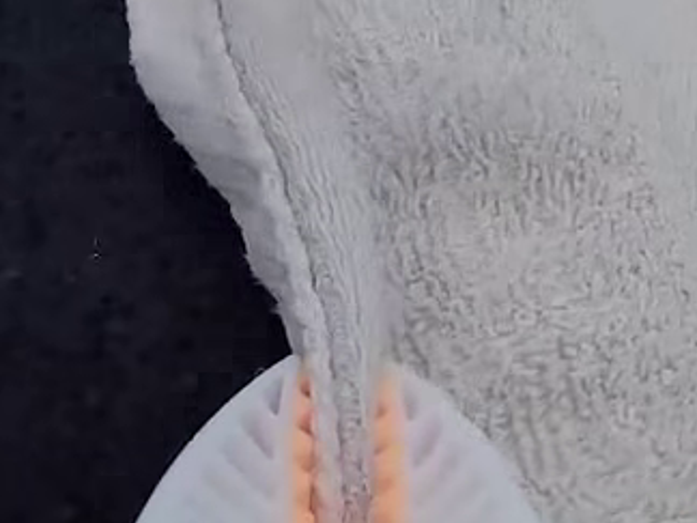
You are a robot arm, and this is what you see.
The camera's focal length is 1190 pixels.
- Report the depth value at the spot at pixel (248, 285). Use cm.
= 12.4
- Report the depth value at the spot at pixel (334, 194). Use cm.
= 12.4
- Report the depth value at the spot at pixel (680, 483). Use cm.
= 11.4
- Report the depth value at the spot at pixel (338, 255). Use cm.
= 12.1
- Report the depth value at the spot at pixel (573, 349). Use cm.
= 11.9
